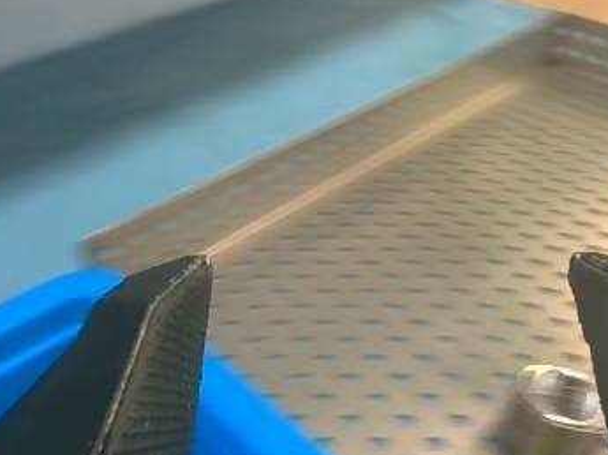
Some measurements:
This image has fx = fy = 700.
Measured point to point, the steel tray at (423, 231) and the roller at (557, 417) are 14.0 cm apart.
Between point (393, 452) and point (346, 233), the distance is 13.4 cm.
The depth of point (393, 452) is 25.3 cm.
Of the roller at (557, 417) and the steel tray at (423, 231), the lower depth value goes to the roller.
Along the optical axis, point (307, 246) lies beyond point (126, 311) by 27.2 cm.
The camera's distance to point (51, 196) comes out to 39.0 cm.
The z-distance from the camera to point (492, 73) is 49.0 cm.
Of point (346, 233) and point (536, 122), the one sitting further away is point (536, 122).
